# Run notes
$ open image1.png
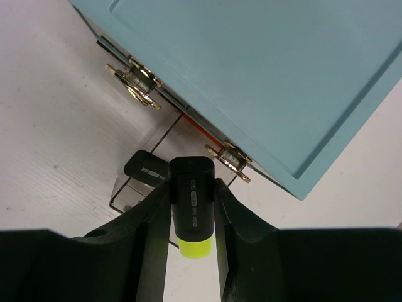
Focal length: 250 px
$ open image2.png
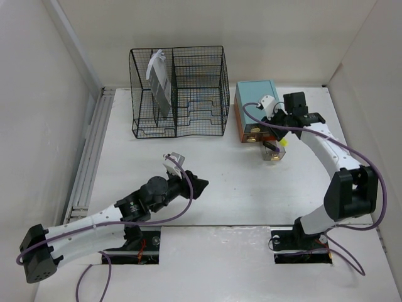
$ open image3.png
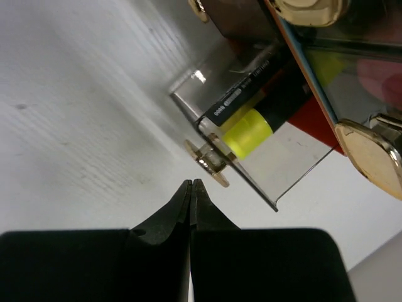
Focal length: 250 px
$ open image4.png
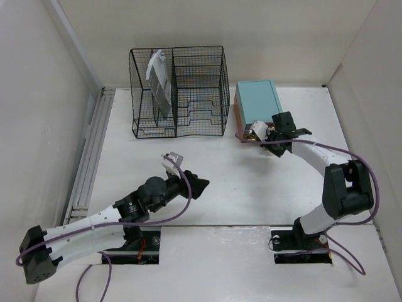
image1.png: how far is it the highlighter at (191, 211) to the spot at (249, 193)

7.0 inches

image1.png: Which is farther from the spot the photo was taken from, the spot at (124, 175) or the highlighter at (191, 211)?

the spot at (124, 175)

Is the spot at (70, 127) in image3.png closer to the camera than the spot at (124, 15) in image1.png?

no

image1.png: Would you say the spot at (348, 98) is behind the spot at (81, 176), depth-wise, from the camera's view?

no

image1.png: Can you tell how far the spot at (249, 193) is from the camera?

12.4 inches

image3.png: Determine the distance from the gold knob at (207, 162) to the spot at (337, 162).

7.1 inches

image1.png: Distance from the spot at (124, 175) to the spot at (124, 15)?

7.2 inches

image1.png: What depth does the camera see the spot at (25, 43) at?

8.8 inches

